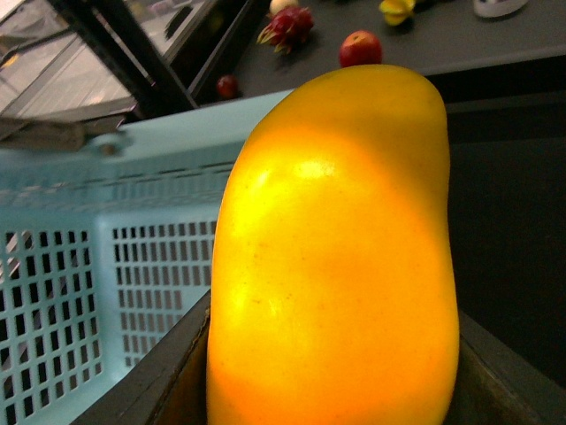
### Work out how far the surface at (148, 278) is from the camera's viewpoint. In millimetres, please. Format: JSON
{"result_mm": 410}

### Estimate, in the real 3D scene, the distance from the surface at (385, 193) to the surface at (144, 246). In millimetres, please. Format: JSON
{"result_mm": 391}

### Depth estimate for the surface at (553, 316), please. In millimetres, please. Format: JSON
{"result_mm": 404}

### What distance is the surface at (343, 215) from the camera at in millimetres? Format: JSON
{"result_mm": 66}

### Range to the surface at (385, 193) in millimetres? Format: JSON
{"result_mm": 66}

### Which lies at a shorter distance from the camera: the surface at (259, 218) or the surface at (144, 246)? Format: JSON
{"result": "surface at (259, 218)"}

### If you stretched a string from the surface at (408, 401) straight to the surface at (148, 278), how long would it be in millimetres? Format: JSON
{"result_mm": 392}

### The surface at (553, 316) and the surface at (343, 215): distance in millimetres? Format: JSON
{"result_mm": 467}

